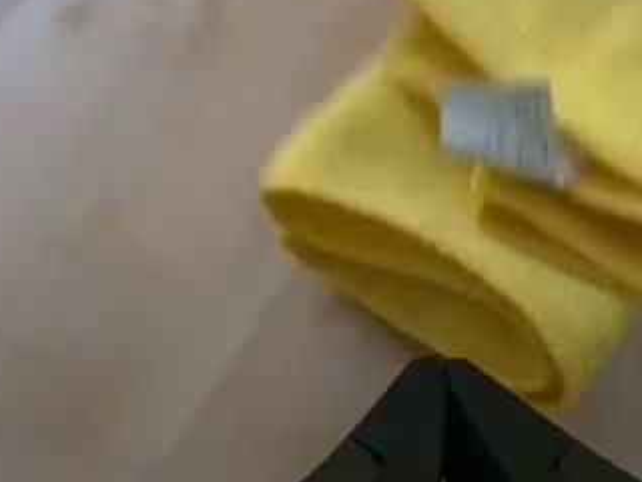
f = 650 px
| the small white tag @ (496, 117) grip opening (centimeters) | 2 |
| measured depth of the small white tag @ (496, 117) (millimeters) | 114 |
